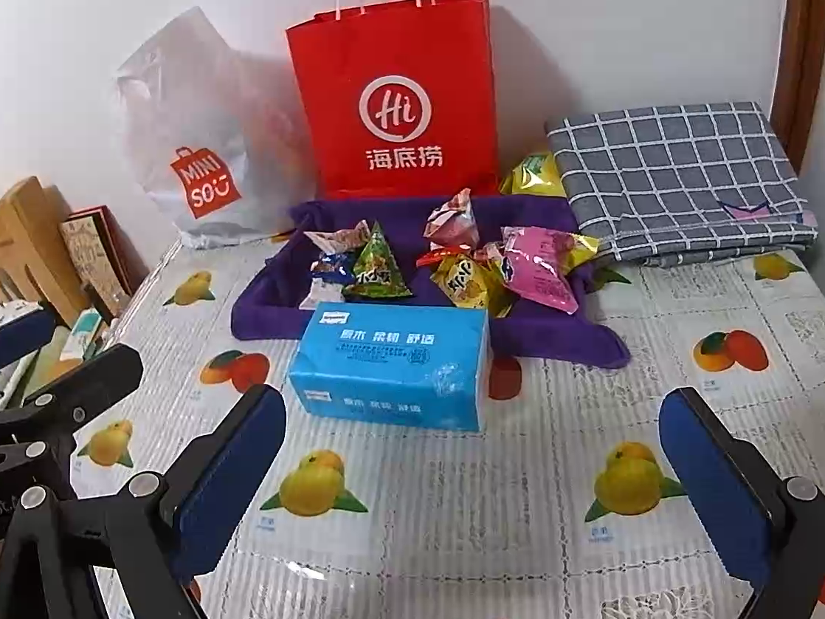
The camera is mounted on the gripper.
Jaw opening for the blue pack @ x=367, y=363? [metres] Edge to edge, the blue pack @ x=367, y=363 spans 0.10 metres.
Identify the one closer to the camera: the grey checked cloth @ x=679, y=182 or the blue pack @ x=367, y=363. Of the grey checked cloth @ x=679, y=182 and the blue pack @ x=367, y=363, the camera is closer to the blue pack.
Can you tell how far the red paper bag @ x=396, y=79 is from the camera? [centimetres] The range from the camera to the red paper bag @ x=396, y=79 is 47 centimetres.
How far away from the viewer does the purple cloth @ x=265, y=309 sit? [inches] Seen from the camera, the purple cloth @ x=265, y=309 lies at a depth of 17 inches.
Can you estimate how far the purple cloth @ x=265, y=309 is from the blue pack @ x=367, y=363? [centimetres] The distance of the blue pack @ x=367, y=363 from the purple cloth @ x=265, y=309 is about 16 centimetres.
